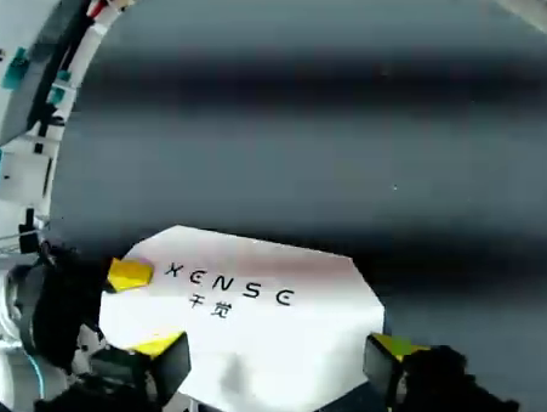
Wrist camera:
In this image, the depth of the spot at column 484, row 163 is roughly 21.3 centimeters.
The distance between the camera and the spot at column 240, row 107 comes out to 30.6 centimeters.
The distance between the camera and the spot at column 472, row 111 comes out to 21.9 centimeters.
